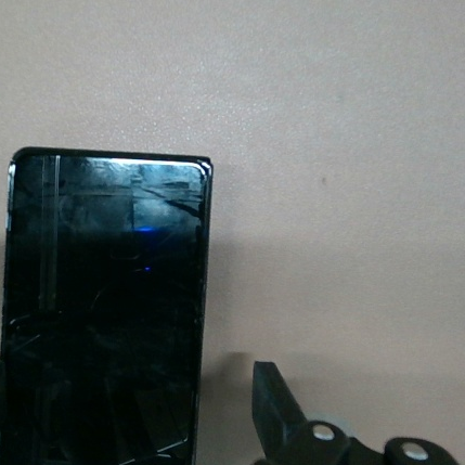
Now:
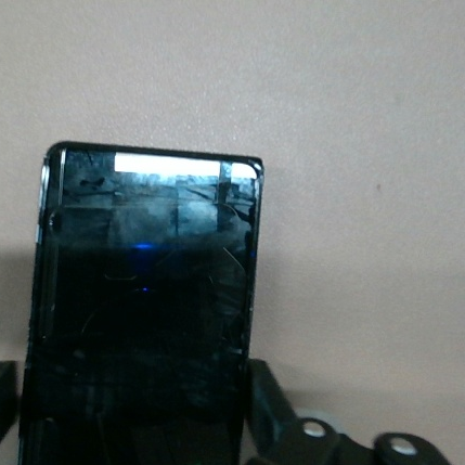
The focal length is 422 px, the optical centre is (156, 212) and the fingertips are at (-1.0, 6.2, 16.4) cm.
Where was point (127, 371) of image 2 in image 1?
[92, 355]
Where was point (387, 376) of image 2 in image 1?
[335, 354]
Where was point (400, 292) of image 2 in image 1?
[345, 276]
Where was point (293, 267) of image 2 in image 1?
[245, 256]
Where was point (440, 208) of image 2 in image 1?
[381, 198]
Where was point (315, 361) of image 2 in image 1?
[268, 342]
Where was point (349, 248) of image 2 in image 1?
[297, 238]
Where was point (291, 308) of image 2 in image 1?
[244, 294]
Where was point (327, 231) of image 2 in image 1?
[277, 222]
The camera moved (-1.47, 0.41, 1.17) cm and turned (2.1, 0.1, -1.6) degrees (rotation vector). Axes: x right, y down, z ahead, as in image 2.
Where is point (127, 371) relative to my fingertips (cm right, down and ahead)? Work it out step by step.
In image 1: (92, 355)
Lens distortion: small
Without the rotation = (92, 355) rotated by (-2.1, -0.1, 1.6) degrees = (86, 371)
Disparity in x = 86 − 127 = -41 px
Pixels from centre = 86 − 156 = -70 px
Depth = (focal length × move right − pixels from centre × move ahead) ÷ disparity = (422 × (-1.47) − (-70) × 1.17) ÷ (-41) = (-620.34 − (-81.9)) ÷ (-41) = -538.44 ÷ (-41) = 13.1 cm
Right of the camera = (x − centre x) × depth ÷ focal length = (127 − 156) × 13.1 ÷ 422 = -0.9 cm
Down from the camera = (y − centre y) × depth ÷ focal length = (371 − 212) × 13.1 ÷ 422 = 4.9 cm
Offset = (right, down, depth) − fingertips = (-0.9, 4.9, 13.1) − (-1.0, 6.2, 16.4) = (0.1, -1.3, -3.3) cm
Between the fingers? maybe
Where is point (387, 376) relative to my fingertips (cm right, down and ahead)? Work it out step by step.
In image 1: (335, 354)
Lens distortion: small
Without the rotation = (335, 354) rotated by (-2.1, -0.1, 1.6) degrees = (332, 376)
Disparity in x = 332 − 387 = -55 px
Pixels from centre = 332 − 156 = 176 px
Depth = (focal length × move right − pixels from centre × move ahead) ÷ disparity = (422 × (-1.47) − 176 × 1.17) ÷ (-55) = (-620.34 − 205.92) ÷ (-55) = -826.26 ÷ (-55) = 15.0 cm
Right of the camera = (x − centre x) × depth ÷ focal length = (387 − 156) × 15.0 ÷ 422 = 8.2 cm
Down from the camera = (y − centre y) × depth ÷ focal length = (376 − 212) × 15.0 ÷ 422 = 5.8 cm
Offset = (right, down, depth) − fingertips = (8.2, 5.8, 15.0) − (-1.0, 6.2, 16.4) = (9.2, -0.4, -1.4) cm
Between the fingers? no
